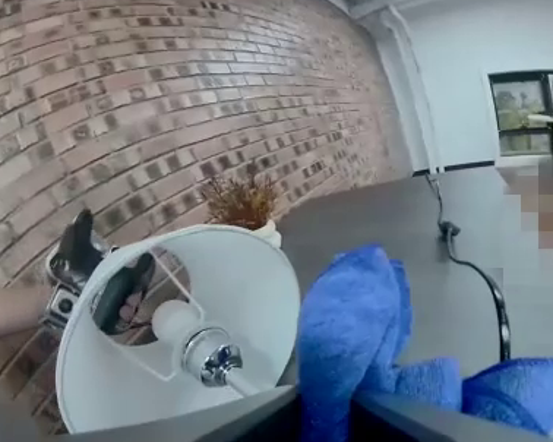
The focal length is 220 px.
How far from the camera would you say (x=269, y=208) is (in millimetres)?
615

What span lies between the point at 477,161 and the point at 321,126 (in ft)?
9.764

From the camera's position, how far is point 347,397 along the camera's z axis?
73 mm

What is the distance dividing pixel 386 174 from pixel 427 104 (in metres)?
1.628

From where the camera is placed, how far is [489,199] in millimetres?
376

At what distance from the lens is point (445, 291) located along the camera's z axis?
224 millimetres

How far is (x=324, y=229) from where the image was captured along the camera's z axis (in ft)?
2.071

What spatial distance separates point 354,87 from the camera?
1.857 meters

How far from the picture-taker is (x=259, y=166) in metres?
0.937

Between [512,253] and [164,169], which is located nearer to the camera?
[512,253]

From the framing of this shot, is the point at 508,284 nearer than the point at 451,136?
Yes

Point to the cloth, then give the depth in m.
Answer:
(354,324), 0.087 m

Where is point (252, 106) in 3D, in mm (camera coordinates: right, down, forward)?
(-112, -495, 958)

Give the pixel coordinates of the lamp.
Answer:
[239, 296]

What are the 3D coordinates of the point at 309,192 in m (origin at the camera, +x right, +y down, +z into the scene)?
(0.165, -0.149, 1.148)

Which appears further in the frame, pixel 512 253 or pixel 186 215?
pixel 186 215

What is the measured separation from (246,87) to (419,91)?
2952 mm

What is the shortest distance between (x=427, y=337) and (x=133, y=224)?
0.691 meters

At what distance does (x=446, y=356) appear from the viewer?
0.148 m
